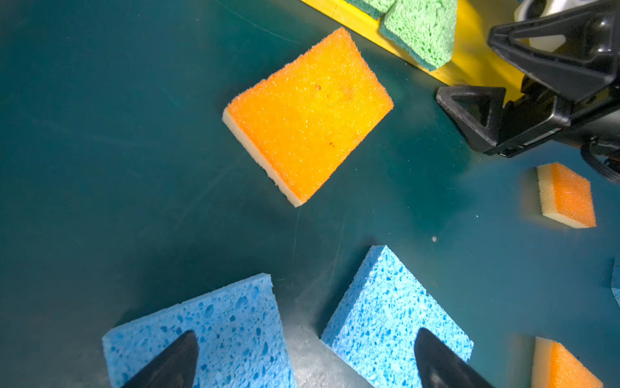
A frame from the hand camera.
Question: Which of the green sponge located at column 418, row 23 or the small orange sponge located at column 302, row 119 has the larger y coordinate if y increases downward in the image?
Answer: The small orange sponge

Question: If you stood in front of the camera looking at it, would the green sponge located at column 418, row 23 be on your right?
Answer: No

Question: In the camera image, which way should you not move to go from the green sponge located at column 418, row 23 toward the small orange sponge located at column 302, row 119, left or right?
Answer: Right

